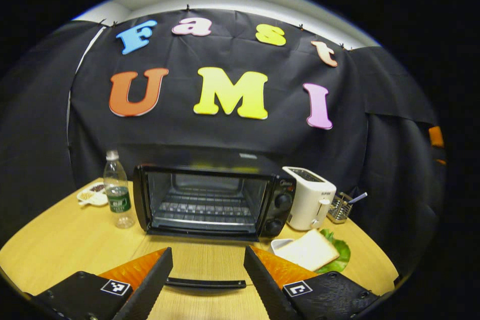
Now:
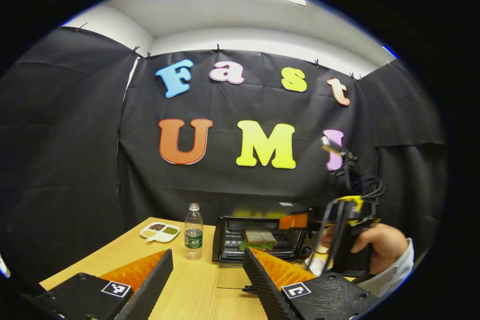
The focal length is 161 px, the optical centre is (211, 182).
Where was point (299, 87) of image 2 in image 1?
[277, 41]
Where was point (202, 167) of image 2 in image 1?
[154, 117]
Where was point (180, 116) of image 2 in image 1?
[134, 68]
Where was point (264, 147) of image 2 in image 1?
[229, 94]
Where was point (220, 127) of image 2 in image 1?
[177, 75]
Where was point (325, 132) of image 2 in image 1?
[306, 85]
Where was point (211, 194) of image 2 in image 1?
[164, 147]
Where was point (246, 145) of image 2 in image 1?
[206, 92]
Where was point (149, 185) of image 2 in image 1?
[99, 144]
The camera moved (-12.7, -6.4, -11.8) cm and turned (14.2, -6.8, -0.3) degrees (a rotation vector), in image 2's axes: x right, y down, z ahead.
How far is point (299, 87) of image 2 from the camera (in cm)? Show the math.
Same point in image 1: (277, 41)
Lens distortion: too large to triangulate
Depth by eye: about 76.1 cm
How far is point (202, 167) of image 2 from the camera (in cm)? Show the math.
Same point in image 1: (154, 117)
Lens distortion: too large to triangulate
Depth by eye: about 83.7 cm
